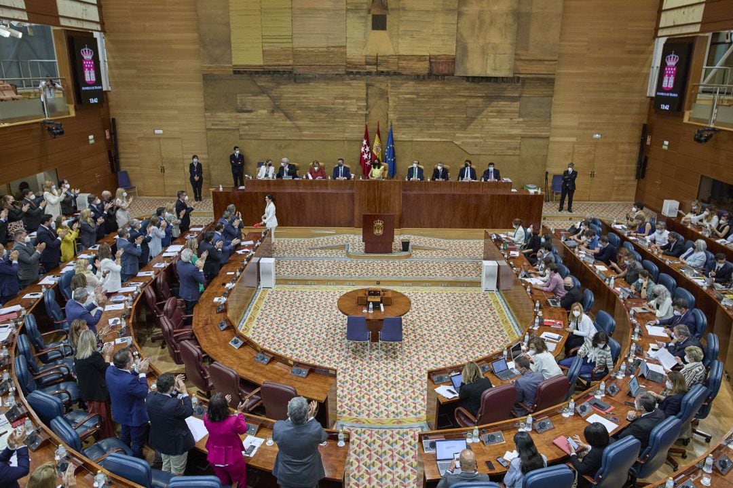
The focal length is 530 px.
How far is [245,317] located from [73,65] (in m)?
11.5

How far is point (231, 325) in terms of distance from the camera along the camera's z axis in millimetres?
8234

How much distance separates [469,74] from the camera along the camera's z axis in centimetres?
1786

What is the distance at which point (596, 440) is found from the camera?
16.2 feet

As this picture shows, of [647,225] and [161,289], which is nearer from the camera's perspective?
[161,289]

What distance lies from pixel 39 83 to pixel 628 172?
19.9m

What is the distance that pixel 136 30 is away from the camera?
60.1 feet

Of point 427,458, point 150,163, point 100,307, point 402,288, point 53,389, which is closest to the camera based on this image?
point 427,458

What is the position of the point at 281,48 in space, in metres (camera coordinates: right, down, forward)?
(-2.87, -6.58, 17.77)

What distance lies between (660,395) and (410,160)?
13.6 meters

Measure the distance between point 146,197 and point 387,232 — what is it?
10644mm

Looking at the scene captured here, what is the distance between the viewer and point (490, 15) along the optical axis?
17422mm

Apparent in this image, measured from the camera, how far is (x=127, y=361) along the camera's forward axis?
5430mm

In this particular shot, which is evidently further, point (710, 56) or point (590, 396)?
point (710, 56)

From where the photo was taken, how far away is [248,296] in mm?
11266

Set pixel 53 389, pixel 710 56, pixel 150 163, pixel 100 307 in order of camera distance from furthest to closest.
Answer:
1. pixel 150 163
2. pixel 710 56
3. pixel 100 307
4. pixel 53 389

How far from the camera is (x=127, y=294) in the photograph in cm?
910

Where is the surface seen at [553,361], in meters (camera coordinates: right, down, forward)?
(2.39, 1.50, 6.74)

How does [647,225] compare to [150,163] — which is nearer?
[647,225]

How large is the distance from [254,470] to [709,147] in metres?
15.7

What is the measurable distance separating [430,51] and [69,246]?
1251 cm

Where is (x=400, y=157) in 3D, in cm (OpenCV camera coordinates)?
(122, -309, 1878)

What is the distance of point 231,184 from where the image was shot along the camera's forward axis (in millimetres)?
19359
